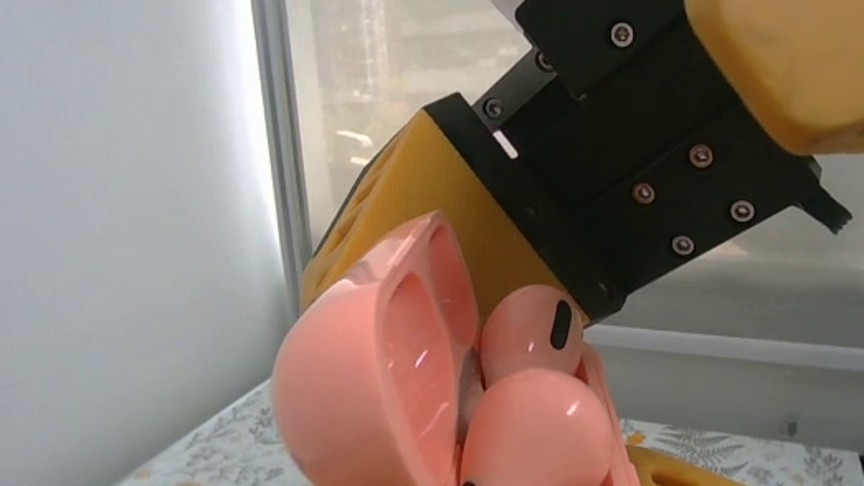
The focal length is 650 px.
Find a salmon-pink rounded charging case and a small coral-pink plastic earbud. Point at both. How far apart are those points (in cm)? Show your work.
Salmon-pink rounded charging case: at (372, 361), depth ≈ 5.5 cm
Small coral-pink plastic earbud: at (534, 331), depth ≈ 9.0 cm
Gap across the image ≈ 1.5 cm
Depth gap = 9.0 - 5.5 = 3.5 cm
Total distance = √(gap across the image² + depth gap²) = √(1.5² + 3.5²) = 3.8 cm
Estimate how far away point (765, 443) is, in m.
0.684
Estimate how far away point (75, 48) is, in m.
0.610
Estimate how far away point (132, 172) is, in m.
0.678
